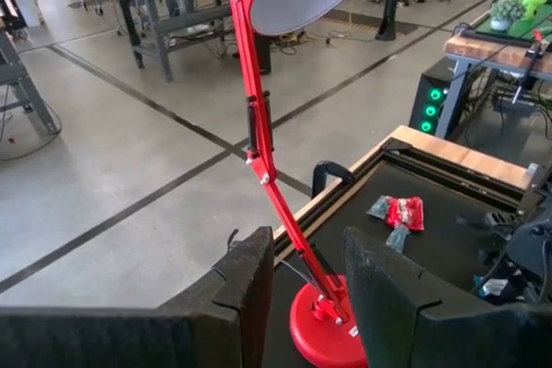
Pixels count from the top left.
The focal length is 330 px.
> How far off is the red lamp from the fingertips in each gripper direction?
(1) right by 5.1 cm, up by 29.9 cm and forward by 28.6 cm
(2) left by 5.1 cm, down by 29.9 cm and forward by 28.6 cm
(3) left by 5.1 cm, up by 29.9 cm and forward by 28.6 cm
(4) right by 5.1 cm, down by 29.9 cm and forward by 28.6 cm
(4) right by 5.1 cm, down by 29.9 cm and forward by 28.6 cm
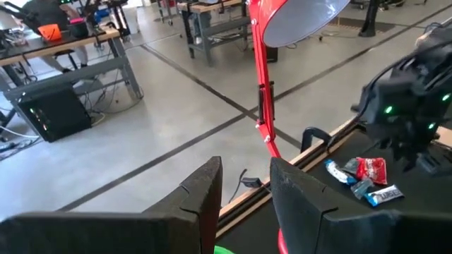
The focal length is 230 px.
> How far off is the red lamp from the fingertips in each gripper direction?
(1) left by 6.3 cm, down by 8.6 cm and forward by 22.0 cm
(2) right by 6.3 cm, down by 8.6 cm and forward by 22.0 cm
(3) left by 6.3 cm, up by 8.6 cm and forward by 22.0 cm
(4) right by 6.3 cm, up by 8.6 cm and forward by 22.0 cm
(4) right by 6.3 cm, up by 8.6 cm and forward by 22.0 cm
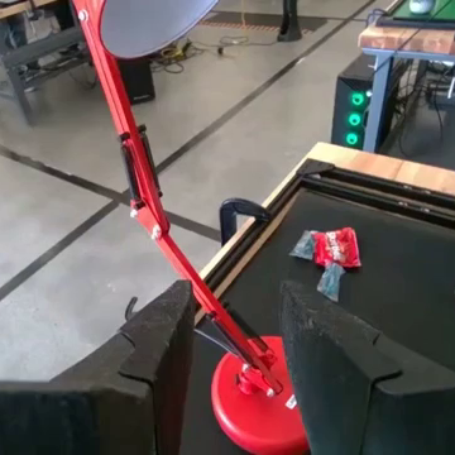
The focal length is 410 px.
> How far off is the red lamp from the fingertips in each gripper direction?
(1) right by 6.0 cm, down by 9.2 cm and forward by 21.6 cm
(2) left by 6.0 cm, down by 9.2 cm and forward by 21.6 cm
(3) right by 6.0 cm, up by 9.2 cm and forward by 21.6 cm
(4) left by 6.0 cm, up by 9.2 cm and forward by 21.6 cm
(4) left by 6.0 cm, up by 9.2 cm and forward by 21.6 cm
